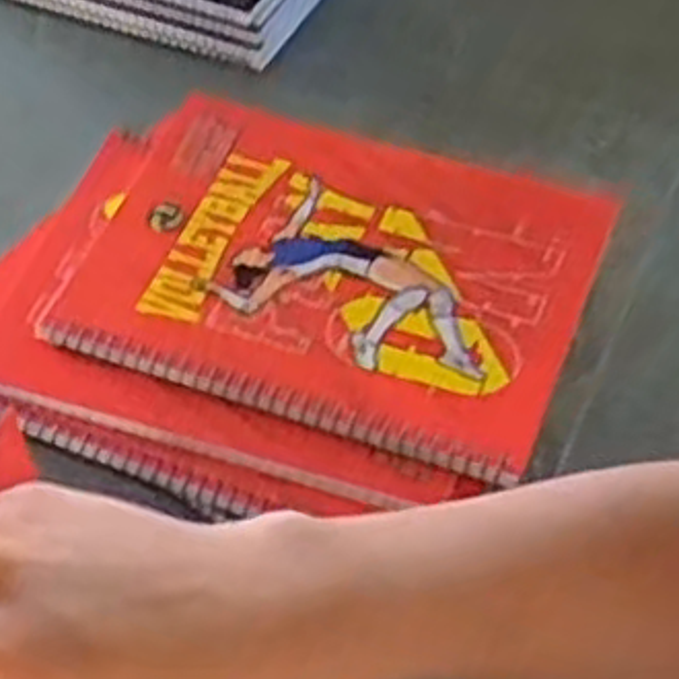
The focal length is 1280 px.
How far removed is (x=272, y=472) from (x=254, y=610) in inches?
7.72

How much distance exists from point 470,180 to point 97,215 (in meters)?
0.162

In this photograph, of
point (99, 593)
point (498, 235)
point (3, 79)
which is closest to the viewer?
point (99, 593)

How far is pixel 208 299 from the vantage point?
0.514m

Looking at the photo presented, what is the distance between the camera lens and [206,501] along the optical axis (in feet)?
1.547

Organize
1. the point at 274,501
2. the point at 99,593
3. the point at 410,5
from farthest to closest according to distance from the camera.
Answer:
the point at 410,5 > the point at 274,501 > the point at 99,593

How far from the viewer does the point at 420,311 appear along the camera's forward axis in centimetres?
51.5

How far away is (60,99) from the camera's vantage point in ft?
2.307

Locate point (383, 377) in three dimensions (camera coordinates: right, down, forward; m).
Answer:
(0.016, 0.015, 0.492)

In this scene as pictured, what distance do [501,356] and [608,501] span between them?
0.134 metres

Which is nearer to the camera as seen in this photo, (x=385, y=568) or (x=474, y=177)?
(x=385, y=568)

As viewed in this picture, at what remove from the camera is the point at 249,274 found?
0.525 meters

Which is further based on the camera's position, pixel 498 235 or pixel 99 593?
pixel 498 235

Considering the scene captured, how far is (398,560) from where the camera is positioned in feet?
1.023

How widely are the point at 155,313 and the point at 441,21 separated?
1.323ft

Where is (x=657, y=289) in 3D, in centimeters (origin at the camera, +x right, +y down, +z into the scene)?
(14.9, -2.3, 62.2)

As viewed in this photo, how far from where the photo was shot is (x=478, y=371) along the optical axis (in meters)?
0.496

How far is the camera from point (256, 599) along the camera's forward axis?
0.921 ft

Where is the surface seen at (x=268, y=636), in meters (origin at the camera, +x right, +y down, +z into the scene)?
(-0.016, 0.065, 0.278)

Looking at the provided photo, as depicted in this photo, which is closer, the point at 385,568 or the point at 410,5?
the point at 385,568

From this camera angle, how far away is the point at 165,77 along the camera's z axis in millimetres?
707

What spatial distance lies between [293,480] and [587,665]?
14.1 cm

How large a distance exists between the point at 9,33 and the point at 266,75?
15.7 cm
